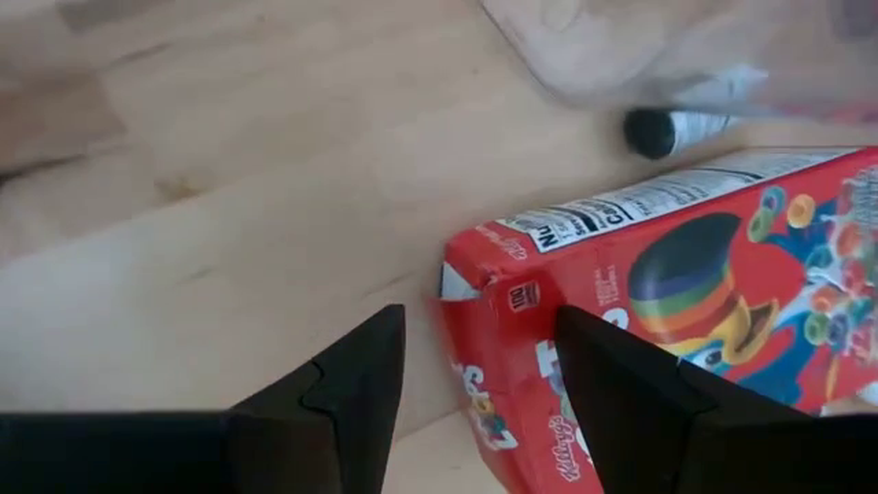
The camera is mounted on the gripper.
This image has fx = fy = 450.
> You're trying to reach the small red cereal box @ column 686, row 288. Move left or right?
right
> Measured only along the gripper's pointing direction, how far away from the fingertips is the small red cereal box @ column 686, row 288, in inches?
0.4
